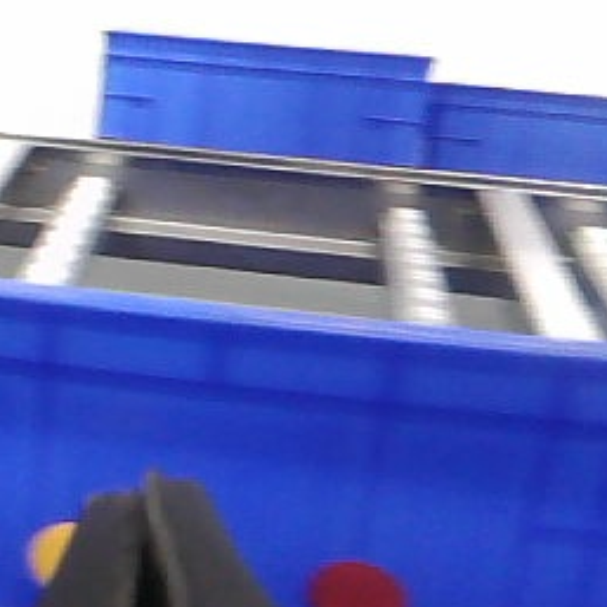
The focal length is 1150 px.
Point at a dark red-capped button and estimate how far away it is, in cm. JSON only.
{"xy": [357, 601], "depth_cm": 41.0}
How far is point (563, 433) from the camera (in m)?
0.431
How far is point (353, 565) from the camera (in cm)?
42.4
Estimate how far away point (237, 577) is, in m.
0.092
